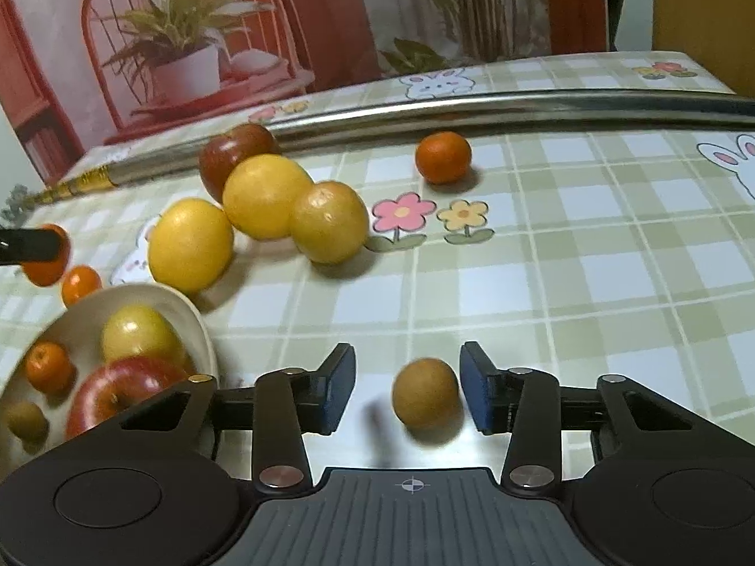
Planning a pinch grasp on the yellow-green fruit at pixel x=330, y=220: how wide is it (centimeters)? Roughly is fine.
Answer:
Approx. 4 centimeters.
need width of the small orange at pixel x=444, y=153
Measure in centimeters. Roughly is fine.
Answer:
Approx. 4 centimeters.
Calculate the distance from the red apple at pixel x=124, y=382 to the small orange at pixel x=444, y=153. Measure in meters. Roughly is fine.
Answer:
Approx. 0.22 meters.
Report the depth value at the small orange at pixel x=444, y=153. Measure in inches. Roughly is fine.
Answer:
Approx. 11 inches.
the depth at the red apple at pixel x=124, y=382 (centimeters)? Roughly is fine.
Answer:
Approx. 14 centimeters.
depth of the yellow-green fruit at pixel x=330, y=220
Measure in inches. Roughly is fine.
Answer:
Approx. 9 inches.
